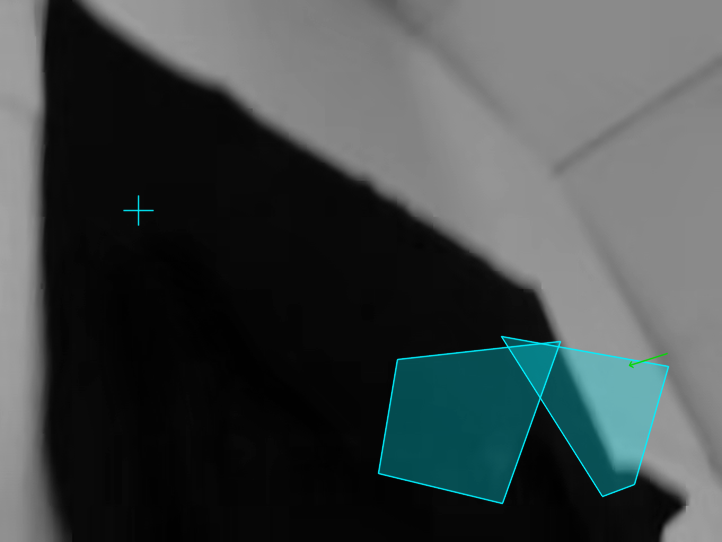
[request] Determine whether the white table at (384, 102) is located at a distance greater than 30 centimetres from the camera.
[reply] Yes
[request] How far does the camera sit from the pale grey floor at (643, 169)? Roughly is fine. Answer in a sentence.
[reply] By my estimate, the pale grey floor at (643, 169) is 109 centimetres from the camera.
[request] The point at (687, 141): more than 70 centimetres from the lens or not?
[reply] Yes
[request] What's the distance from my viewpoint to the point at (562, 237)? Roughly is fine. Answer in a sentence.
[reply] Relative to the camera, the point at (562, 237) sits at a depth of 102 centimetres.
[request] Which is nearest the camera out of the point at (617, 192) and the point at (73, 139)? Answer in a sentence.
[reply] Of the point at (617, 192) and the point at (73, 139), the shallower in depth is the point at (73, 139).
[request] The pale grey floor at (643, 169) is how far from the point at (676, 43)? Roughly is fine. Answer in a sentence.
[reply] Measured in 3D, the distance from the point at (676, 43) to the pale grey floor at (643, 169) is 19 centimetres.
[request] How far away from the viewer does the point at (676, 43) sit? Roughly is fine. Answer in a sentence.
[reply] The z-distance from the camera to the point at (676, 43) is 102 centimetres.
